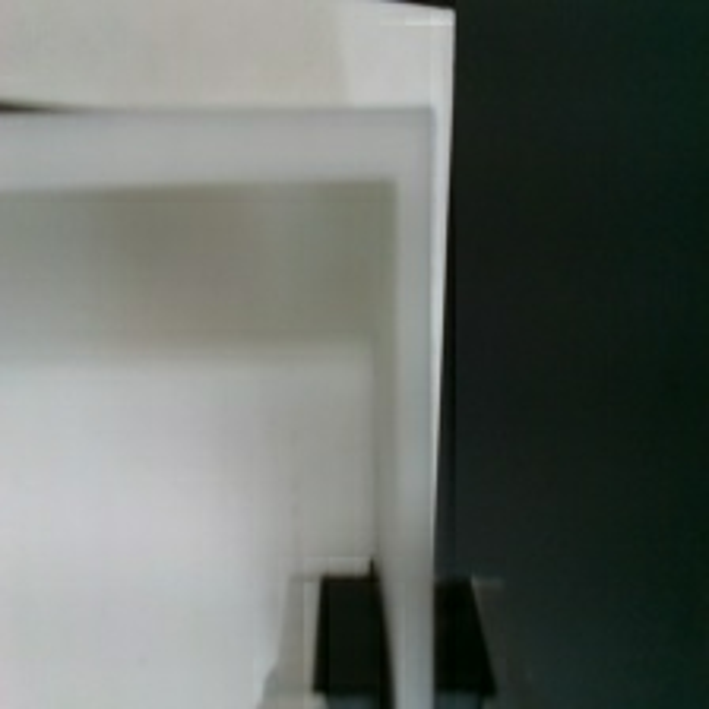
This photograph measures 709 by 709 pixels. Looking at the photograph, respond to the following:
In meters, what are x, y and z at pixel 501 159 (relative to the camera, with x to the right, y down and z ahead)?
(0.049, -0.037, 0.174)

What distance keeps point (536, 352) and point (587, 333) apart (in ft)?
0.06

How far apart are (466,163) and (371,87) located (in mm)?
47

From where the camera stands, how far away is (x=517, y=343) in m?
0.18

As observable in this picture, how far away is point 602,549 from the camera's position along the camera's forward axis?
0.636 feet

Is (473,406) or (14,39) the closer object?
(14,39)

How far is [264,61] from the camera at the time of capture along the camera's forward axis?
0.14m

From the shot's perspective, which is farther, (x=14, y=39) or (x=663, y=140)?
(x=663, y=140)

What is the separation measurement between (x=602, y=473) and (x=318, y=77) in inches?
5.32

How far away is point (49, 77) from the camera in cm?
13.0

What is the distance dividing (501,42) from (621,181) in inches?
2.08

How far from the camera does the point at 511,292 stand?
0.18 meters

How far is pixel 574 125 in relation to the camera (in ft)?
0.57

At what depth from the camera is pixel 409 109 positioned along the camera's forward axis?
13.9cm

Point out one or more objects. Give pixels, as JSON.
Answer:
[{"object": "thin white housing wall", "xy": [413, 349]}]

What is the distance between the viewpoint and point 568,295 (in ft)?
0.60

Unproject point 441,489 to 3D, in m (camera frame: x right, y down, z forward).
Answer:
(0.030, 0.029, 0.185)

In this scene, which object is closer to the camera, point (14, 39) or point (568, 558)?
point (14, 39)
